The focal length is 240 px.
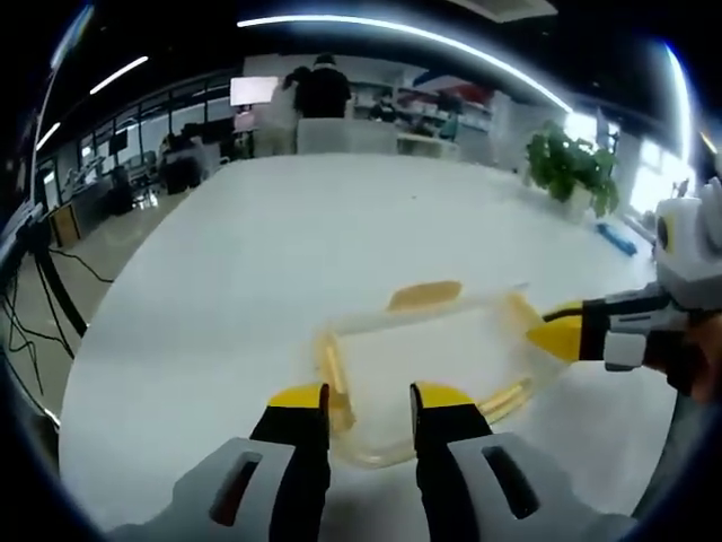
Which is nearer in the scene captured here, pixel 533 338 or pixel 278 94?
pixel 533 338

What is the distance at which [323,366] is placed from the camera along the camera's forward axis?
6.12 inches

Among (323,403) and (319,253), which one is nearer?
(323,403)

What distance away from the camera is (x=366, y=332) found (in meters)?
0.183

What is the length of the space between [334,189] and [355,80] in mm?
3497

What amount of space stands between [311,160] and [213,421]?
33.11 inches

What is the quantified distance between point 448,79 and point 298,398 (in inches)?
171.19

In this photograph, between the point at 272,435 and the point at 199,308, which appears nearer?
the point at 272,435

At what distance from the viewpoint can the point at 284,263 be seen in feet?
0.828

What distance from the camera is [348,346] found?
17.1cm

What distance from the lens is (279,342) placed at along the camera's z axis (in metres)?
0.169

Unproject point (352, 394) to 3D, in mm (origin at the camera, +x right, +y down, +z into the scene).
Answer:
(-10, 77, 139)

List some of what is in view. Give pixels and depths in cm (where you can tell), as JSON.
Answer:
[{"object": "white table", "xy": [339, 225], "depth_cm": 33.6}, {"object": "potted plant", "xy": [575, 171]}, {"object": "clear plastic food container", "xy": [434, 361]}]

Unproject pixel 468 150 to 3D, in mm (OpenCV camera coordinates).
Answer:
(1680, -2037, 3362)

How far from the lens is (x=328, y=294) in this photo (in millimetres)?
217

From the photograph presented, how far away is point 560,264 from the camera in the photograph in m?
0.294

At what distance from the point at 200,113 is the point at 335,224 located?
3.975 m

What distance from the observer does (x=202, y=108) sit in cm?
231.3
